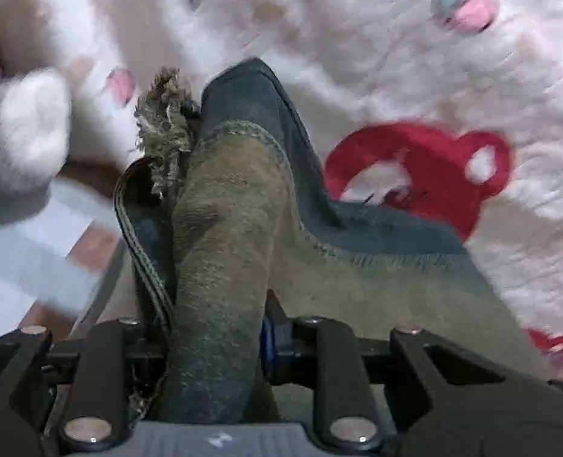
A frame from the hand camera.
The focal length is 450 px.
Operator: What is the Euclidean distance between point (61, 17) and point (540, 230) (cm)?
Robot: Approximately 59.7 centimetres.
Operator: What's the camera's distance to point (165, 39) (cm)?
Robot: That's 42.6 centimetres.
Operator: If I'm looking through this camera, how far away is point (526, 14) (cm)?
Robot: About 37.6 centimetres.
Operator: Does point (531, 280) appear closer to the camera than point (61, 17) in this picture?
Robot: no
